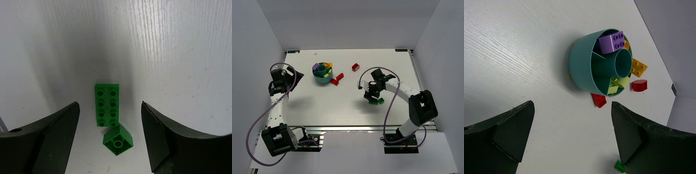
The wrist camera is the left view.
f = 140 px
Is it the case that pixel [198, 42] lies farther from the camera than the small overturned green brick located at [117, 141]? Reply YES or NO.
NO
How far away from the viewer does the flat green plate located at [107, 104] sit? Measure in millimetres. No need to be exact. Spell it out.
One hundred ninety millimetres
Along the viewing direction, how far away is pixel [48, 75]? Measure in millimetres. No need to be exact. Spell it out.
One hundred eighty-five millimetres
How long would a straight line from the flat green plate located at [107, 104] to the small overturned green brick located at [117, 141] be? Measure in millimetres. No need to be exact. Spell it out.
Fifty-five millimetres
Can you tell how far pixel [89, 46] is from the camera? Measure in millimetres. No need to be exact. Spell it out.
One hundred seventy millimetres
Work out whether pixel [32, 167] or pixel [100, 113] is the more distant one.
Pixel [100, 113]
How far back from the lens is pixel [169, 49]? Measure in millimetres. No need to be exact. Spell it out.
One hundred seventy millimetres
